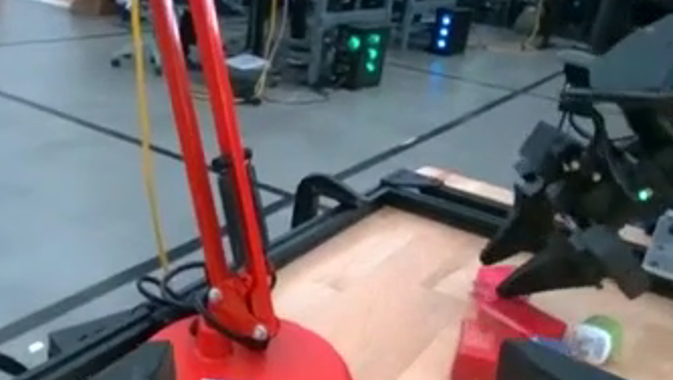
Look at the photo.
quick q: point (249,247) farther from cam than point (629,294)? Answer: no
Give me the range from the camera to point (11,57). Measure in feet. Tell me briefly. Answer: Estimated at 15.3 ft.
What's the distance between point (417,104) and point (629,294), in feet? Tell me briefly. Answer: Straight line: 14.8 ft.
